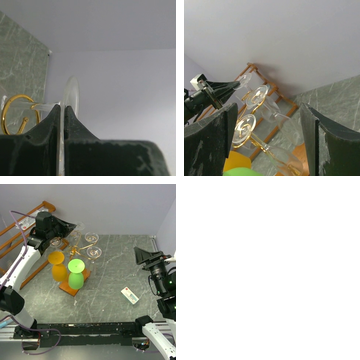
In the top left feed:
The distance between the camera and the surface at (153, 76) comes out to 74.5cm.
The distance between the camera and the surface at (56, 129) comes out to 8.7cm.
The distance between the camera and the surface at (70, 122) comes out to 9.7cm.
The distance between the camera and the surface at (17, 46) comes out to 59.4cm.
